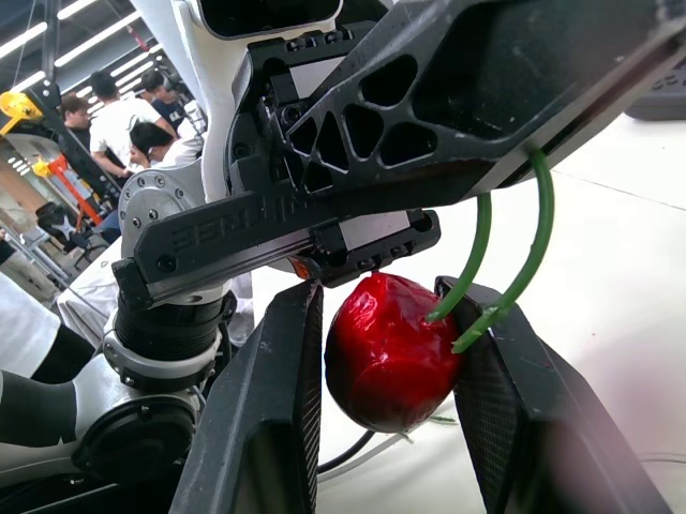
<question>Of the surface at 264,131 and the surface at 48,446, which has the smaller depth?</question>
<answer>surface at 264,131</answer>
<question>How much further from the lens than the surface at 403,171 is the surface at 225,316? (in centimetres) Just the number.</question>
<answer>20.3</answer>
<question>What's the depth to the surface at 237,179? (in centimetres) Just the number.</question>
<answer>10.4</answer>
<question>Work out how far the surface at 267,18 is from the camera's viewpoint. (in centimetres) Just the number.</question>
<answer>11.4</answer>
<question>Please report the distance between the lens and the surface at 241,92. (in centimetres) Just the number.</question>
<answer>10.8</answer>
